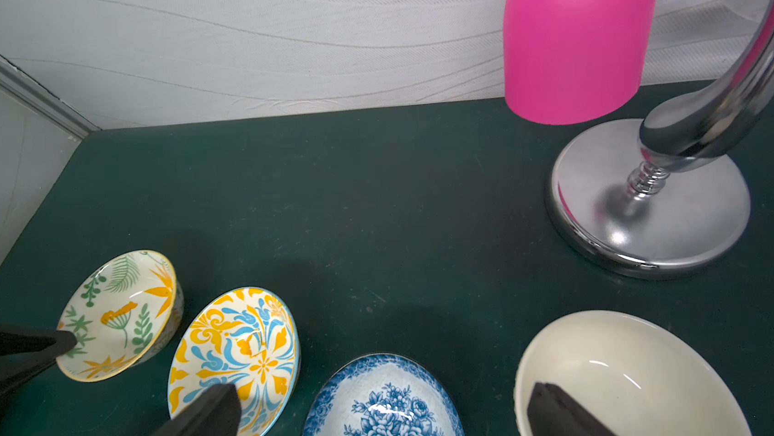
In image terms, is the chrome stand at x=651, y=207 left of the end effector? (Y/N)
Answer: N.
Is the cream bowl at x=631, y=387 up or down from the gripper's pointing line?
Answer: Down.
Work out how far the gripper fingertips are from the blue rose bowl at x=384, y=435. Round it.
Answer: 16 cm.
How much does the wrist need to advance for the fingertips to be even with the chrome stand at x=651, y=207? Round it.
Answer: 19 cm.
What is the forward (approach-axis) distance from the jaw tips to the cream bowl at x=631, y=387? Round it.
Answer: 8 cm.
